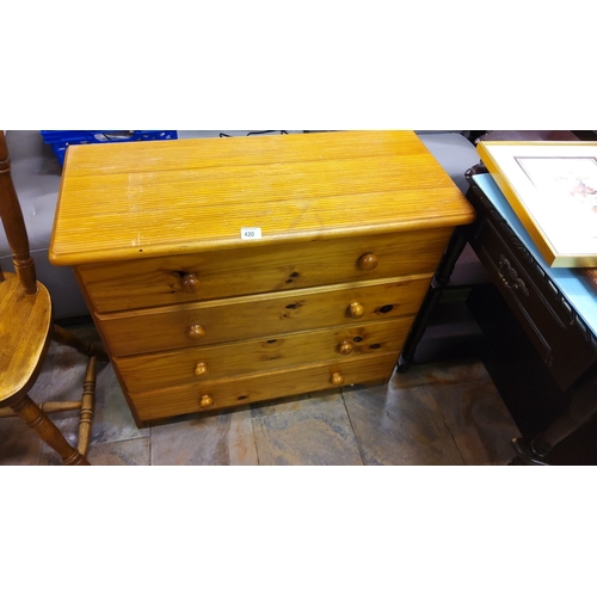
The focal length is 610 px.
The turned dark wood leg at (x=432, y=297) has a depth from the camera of 1.57 meters.
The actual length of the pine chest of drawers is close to 0.87 meters.
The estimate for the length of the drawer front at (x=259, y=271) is 0.73 meters.
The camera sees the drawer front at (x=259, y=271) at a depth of 1.24 meters.
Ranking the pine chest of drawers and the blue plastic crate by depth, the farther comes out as the blue plastic crate.
